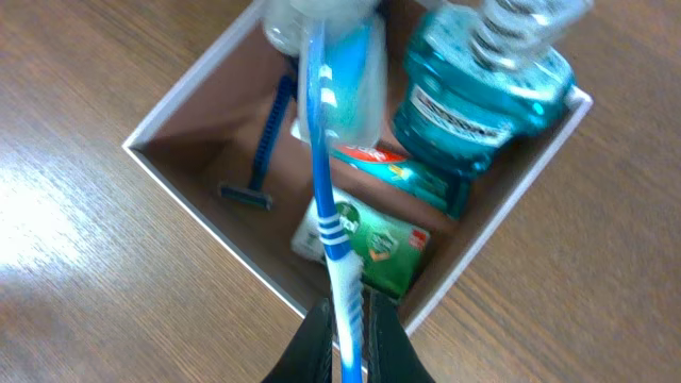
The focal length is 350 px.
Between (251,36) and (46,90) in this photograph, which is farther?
(46,90)

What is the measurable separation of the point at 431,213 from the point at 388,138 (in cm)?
7.0

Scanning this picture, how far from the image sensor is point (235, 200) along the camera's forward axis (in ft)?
0.946

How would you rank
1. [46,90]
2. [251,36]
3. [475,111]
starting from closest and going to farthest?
[475,111] → [251,36] → [46,90]

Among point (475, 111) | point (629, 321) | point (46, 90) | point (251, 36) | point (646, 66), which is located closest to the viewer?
point (475, 111)

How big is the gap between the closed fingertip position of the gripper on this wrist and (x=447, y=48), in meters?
0.127

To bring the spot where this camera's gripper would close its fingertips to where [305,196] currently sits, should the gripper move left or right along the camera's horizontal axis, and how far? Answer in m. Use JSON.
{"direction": "left", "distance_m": 0.026}

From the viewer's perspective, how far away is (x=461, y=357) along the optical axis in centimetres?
25.5

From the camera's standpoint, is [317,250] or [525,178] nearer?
[525,178]

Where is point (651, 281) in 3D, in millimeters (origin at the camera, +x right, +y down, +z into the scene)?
(234, 68, 254)

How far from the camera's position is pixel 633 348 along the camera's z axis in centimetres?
24.7

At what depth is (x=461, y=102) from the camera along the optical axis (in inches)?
6.63

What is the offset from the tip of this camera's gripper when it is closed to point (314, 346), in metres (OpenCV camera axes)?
(-0.004, -0.004, -0.027)

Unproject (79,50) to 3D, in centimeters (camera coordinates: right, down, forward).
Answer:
(-24.8, -13.4, 32.8)

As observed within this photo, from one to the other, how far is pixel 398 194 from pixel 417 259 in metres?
0.059

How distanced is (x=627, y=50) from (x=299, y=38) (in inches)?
11.06

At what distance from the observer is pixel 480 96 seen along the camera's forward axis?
0.159 meters

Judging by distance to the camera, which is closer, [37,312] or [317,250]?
[317,250]

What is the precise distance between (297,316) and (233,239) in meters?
0.101

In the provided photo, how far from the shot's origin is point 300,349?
0.066 metres

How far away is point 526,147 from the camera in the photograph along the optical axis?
0.735 feet

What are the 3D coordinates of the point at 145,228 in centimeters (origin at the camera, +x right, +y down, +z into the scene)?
(-16.4, 3.2, 29.2)

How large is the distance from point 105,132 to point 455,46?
0.307 meters

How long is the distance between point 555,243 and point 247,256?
230 mm

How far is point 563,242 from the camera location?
0.866 ft

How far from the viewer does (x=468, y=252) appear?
0.591ft

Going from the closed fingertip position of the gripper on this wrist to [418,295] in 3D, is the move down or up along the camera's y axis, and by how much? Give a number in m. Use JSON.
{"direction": "down", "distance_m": 0.027}
